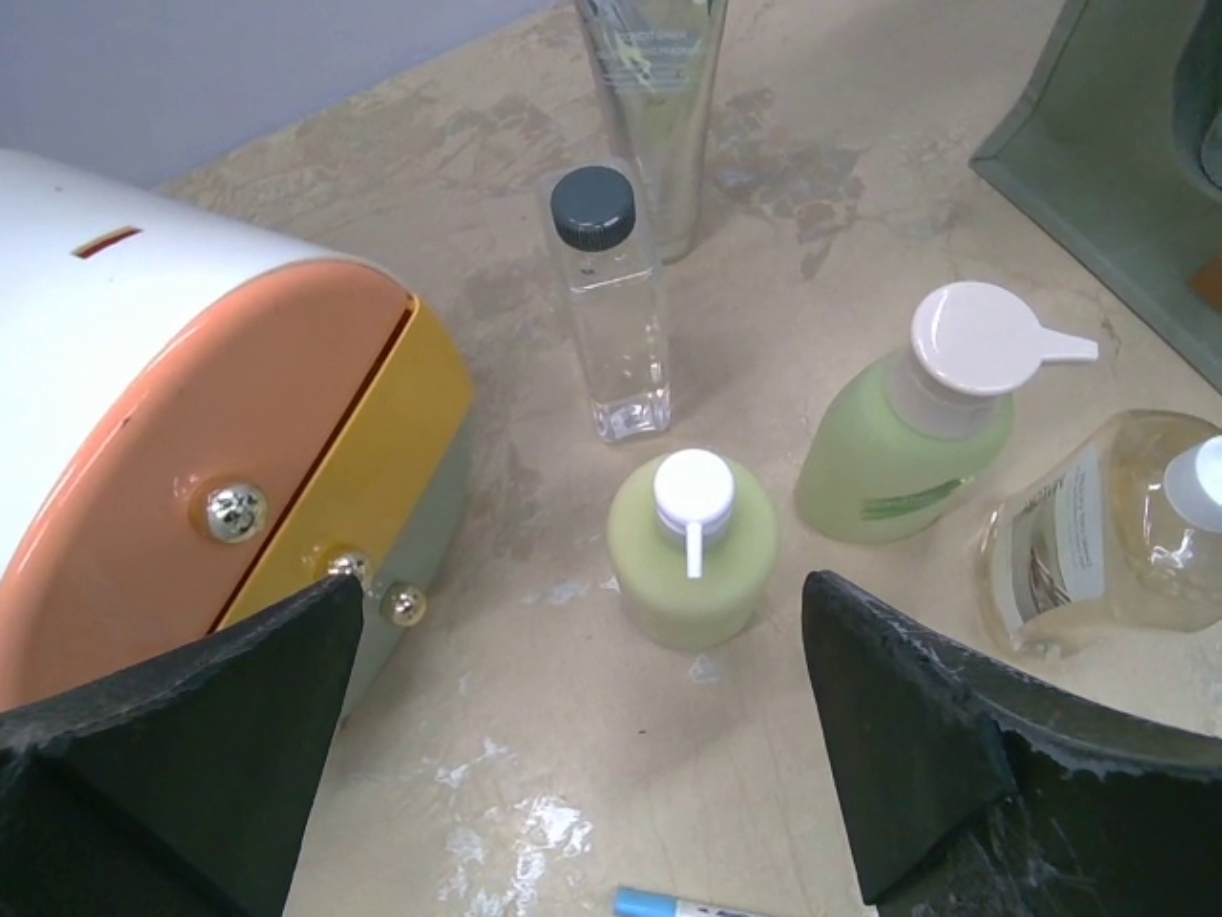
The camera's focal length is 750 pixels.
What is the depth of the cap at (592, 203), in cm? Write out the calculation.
Real size ≈ 3.7 cm
Opposite edges: (592, 165), (592, 251)
Size in pixels = 251 − 165 = 86 px
Distance = focal length × real size / size in pixels = 750 × 3.7 / 86 = 32.3 cm
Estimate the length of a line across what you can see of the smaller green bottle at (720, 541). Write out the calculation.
Real size ≈ 7.3 cm
Opposite edges: (616, 571), (777, 525)
Size in pixels = √((777 − 616)² + (571 − 525)²) = 167 px
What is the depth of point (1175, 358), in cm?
45.6
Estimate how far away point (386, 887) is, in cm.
38.4
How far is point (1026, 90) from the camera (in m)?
0.48
